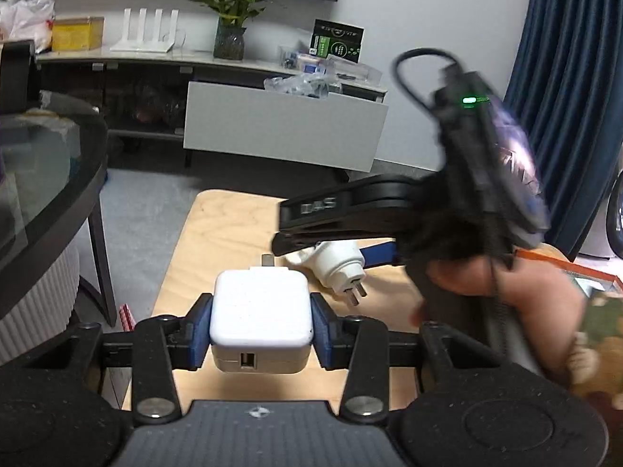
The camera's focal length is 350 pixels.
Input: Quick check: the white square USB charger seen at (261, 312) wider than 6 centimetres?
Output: no
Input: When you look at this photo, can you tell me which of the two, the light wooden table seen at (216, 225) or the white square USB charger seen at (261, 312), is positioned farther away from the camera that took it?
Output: the light wooden table
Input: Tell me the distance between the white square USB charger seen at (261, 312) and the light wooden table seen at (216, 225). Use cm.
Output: 20.8 centimetres
